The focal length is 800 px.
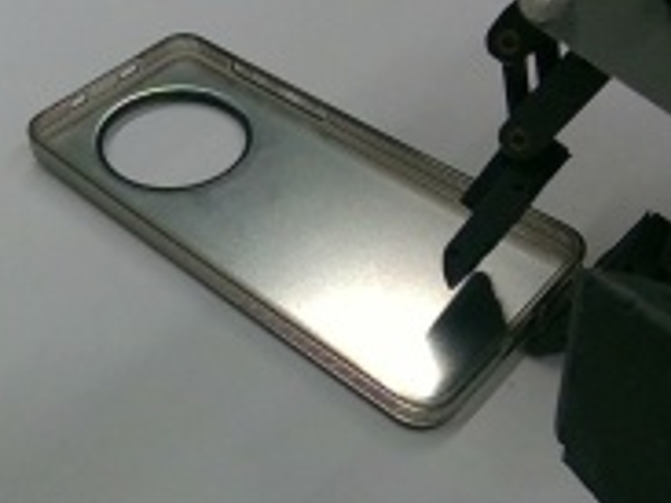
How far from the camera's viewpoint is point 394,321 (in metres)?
0.224

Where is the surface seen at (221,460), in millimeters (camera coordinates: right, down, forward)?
(-28, 50, 190)

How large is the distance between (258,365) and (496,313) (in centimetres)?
6.7

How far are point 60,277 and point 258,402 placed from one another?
7.4 centimetres

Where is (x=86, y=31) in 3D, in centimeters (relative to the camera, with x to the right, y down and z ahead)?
(-10.5, -9.4, 32.5)

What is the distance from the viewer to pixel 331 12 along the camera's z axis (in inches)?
13.33

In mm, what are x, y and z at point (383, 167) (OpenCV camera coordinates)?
(15, -28, 271)

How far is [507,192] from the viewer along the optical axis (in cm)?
20.4

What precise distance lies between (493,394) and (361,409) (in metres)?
0.033

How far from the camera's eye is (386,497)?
0.187 m

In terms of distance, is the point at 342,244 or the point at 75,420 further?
the point at 342,244

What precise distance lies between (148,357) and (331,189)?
86 millimetres

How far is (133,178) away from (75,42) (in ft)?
0.311

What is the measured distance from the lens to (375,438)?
7.80 inches

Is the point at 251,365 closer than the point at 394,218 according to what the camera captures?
Yes

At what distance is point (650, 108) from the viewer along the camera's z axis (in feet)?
0.989

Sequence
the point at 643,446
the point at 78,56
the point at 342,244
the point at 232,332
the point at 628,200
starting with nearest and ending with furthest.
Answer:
the point at 643,446, the point at 232,332, the point at 342,244, the point at 628,200, the point at 78,56

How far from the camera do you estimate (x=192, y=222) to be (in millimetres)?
246

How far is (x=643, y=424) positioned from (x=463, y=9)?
0.283m

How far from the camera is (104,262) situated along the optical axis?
233mm

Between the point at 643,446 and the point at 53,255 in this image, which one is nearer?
the point at 643,446

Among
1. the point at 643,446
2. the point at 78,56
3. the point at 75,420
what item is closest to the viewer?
the point at 643,446

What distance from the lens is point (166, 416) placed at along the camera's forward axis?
19.7 cm
